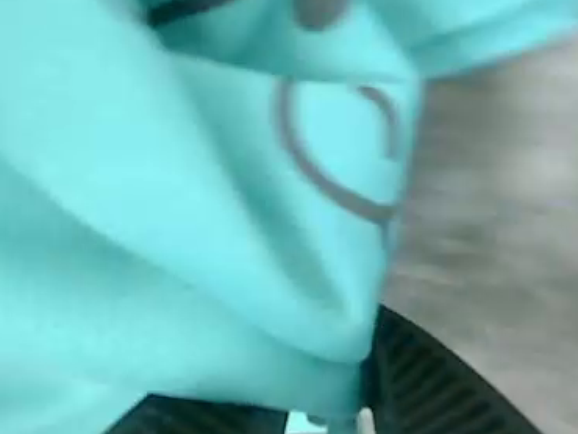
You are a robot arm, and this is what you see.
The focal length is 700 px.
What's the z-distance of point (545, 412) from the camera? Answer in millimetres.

169 millimetres.

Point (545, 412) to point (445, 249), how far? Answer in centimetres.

Straight line: 5.2 centimetres.

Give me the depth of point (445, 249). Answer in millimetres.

The camera is 155 millimetres from point (445, 249).

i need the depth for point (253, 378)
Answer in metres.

Estimated at 0.105 metres.

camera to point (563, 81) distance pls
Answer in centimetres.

Maybe 14.0 centimetres.

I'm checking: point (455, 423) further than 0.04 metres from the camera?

yes

